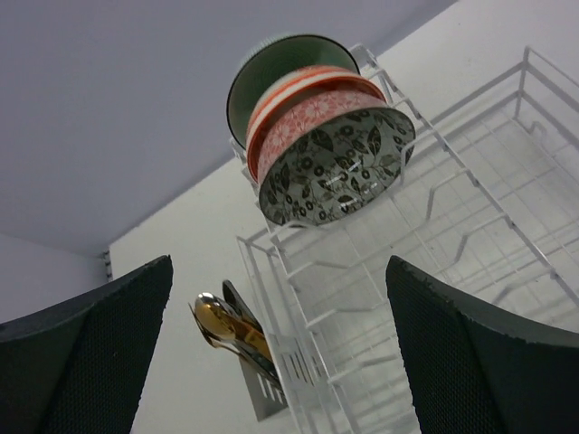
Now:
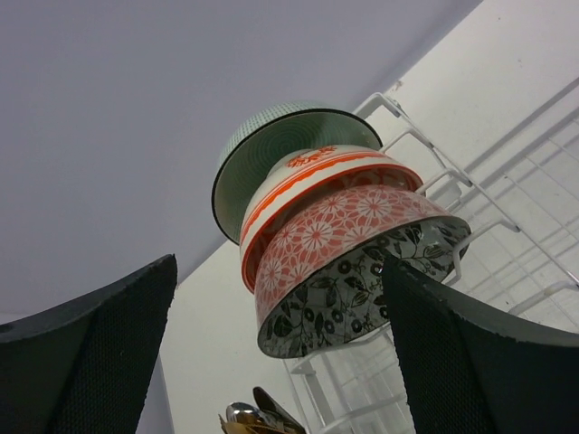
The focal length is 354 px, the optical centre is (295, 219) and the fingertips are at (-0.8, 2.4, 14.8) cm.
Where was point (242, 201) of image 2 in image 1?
[247, 111]
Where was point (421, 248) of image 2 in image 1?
[378, 158]
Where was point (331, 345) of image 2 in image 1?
[302, 221]
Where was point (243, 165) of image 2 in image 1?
[250, 83]
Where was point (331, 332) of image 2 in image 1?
[303, 215]
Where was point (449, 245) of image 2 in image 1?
[398, 152]
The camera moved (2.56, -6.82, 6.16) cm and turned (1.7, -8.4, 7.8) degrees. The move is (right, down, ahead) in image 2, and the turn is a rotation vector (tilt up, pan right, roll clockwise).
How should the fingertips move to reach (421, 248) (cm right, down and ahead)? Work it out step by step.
Same point in image 1: (378, 158)
Lens distortion: small
With the camera's turn undone = (378, 158) rotated by (-1.7, 8.4, -7.8) degrees = (425, 152)
Parallax in y = 152 − 248 = -96 px
Pixels from centre = 152 − 219 = -67 px
Depth = (focal length × move down − pixels from centre × move ahead) ÷ parallax = (354 × (-6.82) − (-67) × 6.16) ÷ (-96) = (-2414.28 − (-412.72)) ÷ (-96) = -2001.56 ÷ (-96) = 20.8 cm
Right of the camera = (x − centre x) × depth ÷ focal length = (421 − 295) × 20.8 ÷ 354 = 7.4 cm
Down from the camera = (y − centre y) × depth ÷ focal length = (248 − 219) × 20.8 ÷ 354 = 1.7 cm
Offset = (right, down, depth) − fingertips = (7.4, 1.7, 20.8) − (-0.8, 2.4, 14.8) = (8.2, -0.7, 6.0) cm
Would closing now pinch that exact spot? no
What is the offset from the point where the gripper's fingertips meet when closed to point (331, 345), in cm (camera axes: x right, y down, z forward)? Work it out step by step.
Same point in image 1: (302, 221)
Lens distortion: small
With the camera's turn undone = (302, 221) rotated by (-1.7, 8.4, -7.8) degrees = (355, 227)
Parallax in y = 227 − 345 = -118 px
Pixels from centre = 227 − 219 = 8 px
Depth = (focal length × move down − pixels from centre × move ahead) ÷ parallax = (354 × (-6.82) − 8 × 6.16) ÷ (-118) = (-2414.28 − 49.28) ÷ (-118) = -2463.56 ÷ (-118) = 20.9 cm
Right of the camera = (x − centre x) × depth ÷ focal length = (331 − 295) × 20.9 ÷ 354 = 2.1 cm
Down from the camera = (y − centre y) × depth ÷ focal length = (345 − 219) × 20.9 ÷ 354 = 7.4 cm
Offset = (right, down, depth) − fingertips = (2.1, 7.4, 20.9) − (-0.8, 2.4, 14.8) = (2.9, 5.0, 6.1) cm
Would closing now pinch that exact spot? no
